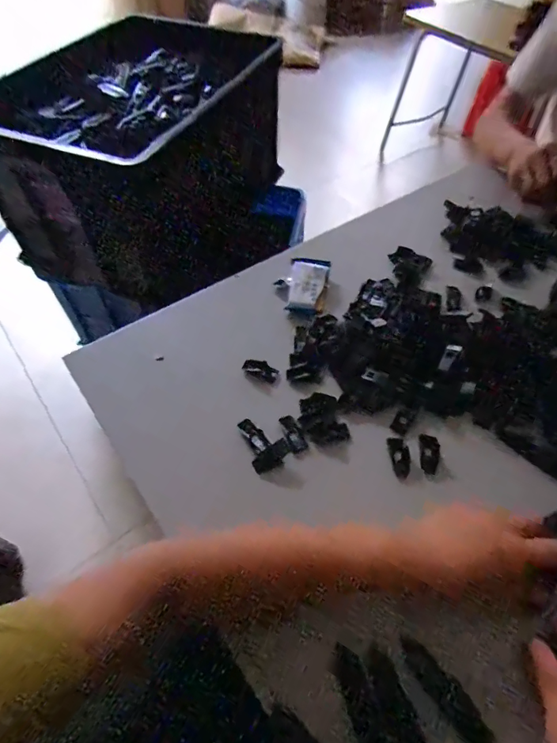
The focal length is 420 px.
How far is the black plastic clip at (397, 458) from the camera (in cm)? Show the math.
Edge pixels: (394, 437), (405, 479)
True span ≈ 4.3 cm
Span in the image = sqrt((405 - 394)^2 + (479 - 437)^2) = 43 px
Depth = focal length * true span / span in the image = 420 * 4.3 / 43 = 42.0 cm
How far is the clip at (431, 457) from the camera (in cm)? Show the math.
Edge pixels: (428, 434), (430, 476)
True span ≈ 4.1 cm
Span in the image = sqrt((430 - 428)^2 + (476 - 434)^2) = 42 px
Depth = focal length * true span / span in the image = 420 * 4.1 / 42 = 41.0 cm
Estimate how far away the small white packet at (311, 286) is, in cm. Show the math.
Edge pixels: (307, 258), (307, 313)
True span ≈ 6.9 cm
Span in the image = 313 - 258 = 55 px
Depth = focal length * true span / span in the image = 420 * 6.9 / 55 = 52.7 cm
